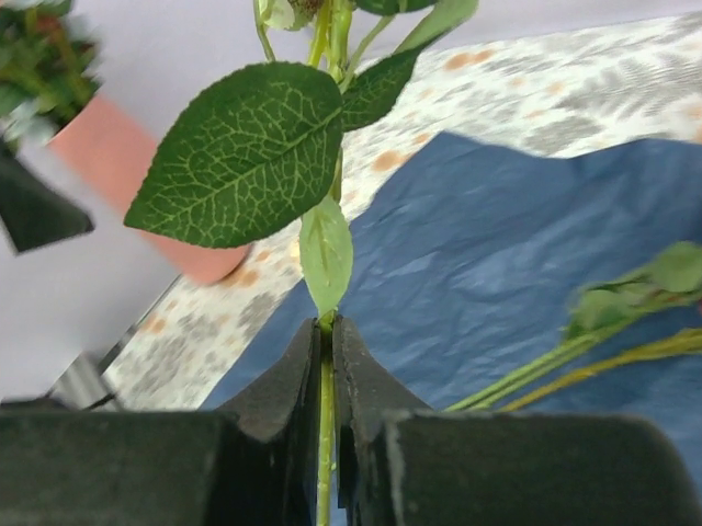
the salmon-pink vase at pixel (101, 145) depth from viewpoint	539mm
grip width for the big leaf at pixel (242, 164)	36mm
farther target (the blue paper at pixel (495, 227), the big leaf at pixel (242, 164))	the blue paper
